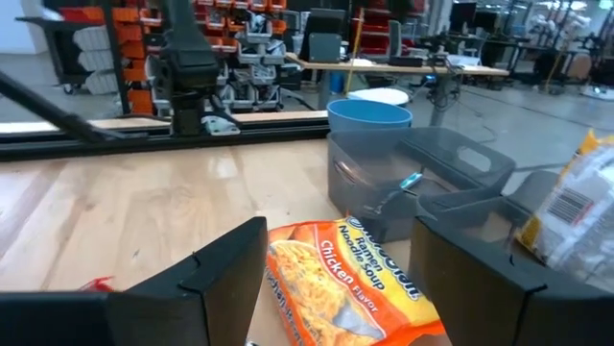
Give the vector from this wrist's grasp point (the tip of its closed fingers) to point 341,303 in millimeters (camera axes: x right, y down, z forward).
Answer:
(13, 73, 111)

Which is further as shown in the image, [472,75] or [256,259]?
[472,75]

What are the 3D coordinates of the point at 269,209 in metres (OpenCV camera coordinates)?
(-0.048, 0.042, 0.376)

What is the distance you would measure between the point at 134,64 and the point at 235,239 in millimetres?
2596

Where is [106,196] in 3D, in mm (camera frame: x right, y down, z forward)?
(-246, 27, 375)

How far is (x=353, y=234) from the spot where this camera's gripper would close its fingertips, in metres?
0.178

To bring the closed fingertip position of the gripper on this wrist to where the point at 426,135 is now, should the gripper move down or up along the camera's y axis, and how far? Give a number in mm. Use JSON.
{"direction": "up", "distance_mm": 77}

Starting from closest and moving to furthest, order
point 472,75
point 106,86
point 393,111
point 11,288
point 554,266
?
point 11,288 < point 554,266 < point 393,111 < point 106,86 < point 472,75

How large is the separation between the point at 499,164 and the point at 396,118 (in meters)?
0.220

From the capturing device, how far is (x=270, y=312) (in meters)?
0.245

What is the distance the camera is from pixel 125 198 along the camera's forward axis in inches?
14.69

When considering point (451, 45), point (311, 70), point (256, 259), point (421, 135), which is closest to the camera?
point (256, 259)

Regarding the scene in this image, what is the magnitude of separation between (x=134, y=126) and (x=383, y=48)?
4.795m

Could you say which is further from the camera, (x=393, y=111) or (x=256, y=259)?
(x=393, y=111)

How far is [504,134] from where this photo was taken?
3.358m

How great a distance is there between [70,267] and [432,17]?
5786mm

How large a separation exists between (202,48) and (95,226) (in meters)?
0.297

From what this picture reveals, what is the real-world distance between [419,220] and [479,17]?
5900 mm

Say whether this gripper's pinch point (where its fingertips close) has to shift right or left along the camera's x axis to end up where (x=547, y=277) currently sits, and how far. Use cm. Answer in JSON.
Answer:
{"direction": "right", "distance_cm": 3.8}

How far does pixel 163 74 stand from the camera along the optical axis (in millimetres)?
463

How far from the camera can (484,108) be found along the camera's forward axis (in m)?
4.321

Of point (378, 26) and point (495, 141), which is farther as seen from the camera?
point (378, 26)

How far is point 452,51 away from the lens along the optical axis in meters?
3.072

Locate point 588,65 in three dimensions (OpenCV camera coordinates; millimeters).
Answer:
(4218, -1631, 4611)

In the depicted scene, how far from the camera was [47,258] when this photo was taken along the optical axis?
0.918 ft

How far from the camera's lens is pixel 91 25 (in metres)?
2.115

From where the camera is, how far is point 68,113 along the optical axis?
17.31 inches
